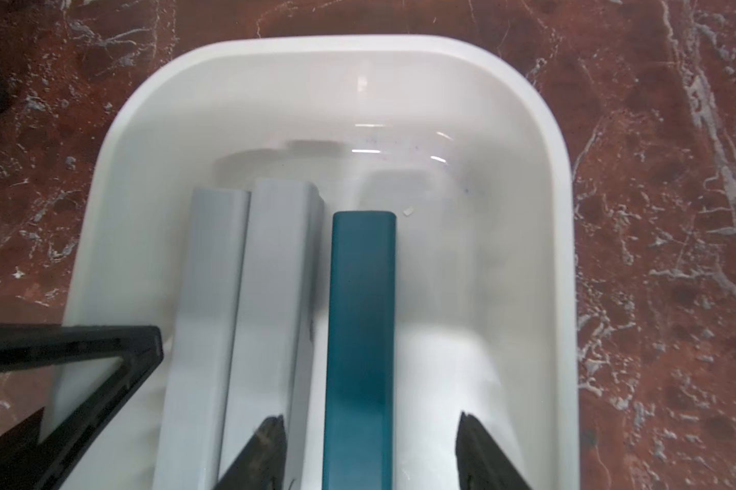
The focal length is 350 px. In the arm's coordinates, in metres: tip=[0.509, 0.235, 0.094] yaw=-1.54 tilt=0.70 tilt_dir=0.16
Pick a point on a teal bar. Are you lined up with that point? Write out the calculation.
Teal bar: pixel (357, 461)
Where the gripper would land if lowered straight down: (381, 405)
Error right in the picture ≈ -0.009 m
Error up in the picture ≈ -0.019 m
Picture right, in the arm's axes = (cos(yaw), sin(yaw)) = (cos(-1.54), sin(-1.54)) = (0.031, -1.000)
Picture up, in the arm's axes = (-sin(yaw), cos(yaw)) = (1.000, 0.031)
Move = error right × picture right + error up × picture up = -0.009 × (0.031, -1.000) + (-0.019) × (1.000, 0.031) = (-0.019, 0.008) m
Target = tip + move = (0.509, 0.235) + (-0.019, 0.008) = (0.490, 0.243) m
Distance to move = √((-0.019)² + 0.008²) = 0.021 m
Lined up (within 0.02 m)? 0.021 ≥ 0.02, so no
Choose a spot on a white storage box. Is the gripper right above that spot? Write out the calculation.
White storage box: pixel (419, 132)
Where the gripper would land if lowered straight down: (381, 405)
Error right in the picture ≈ 0.018 m
Error up in the picture ≈ 0.119 m
Picture right, in the arm's axes = (cos(yaw), sin(yaw)) = (cos(-1.54), sin(-1.54)) = (0.031, -1.000)
Picture up, in the arm's axes = (-sin(yaw), cos(yaw)) = (1.000, 0.031)
Move = error right × picture right + error up × picture up = 0.018 × (0.031, -1.000) + 0.119 × (1.000, 0.031) = (0.120, -0.014) m
Target = tip + move = (0.509, 0.235) + (0.120, -0.014) = (0.629, 0.221) m
Distance to move = √(0.120² + (-0.014)²) = 0.121 m
Lined up (within 0.02 m)? 0.121 ≥ 0.02, so no
